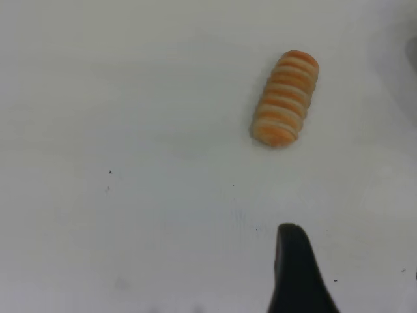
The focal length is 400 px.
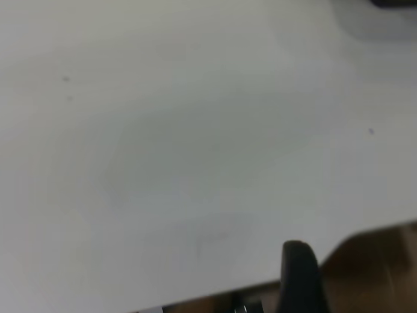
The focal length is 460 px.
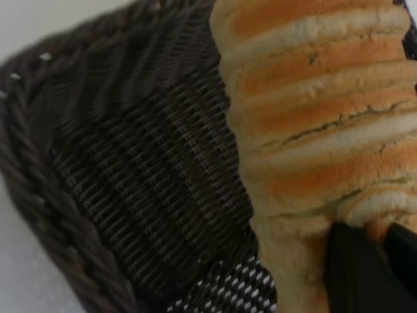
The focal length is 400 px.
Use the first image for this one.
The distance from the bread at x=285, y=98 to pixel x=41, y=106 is 31.4 cm.
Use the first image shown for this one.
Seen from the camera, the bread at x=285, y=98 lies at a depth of 51.3 cm.
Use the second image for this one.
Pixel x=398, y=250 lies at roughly 126.6 cm from the camera.
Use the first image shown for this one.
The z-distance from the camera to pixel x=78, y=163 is 49.3 cm.
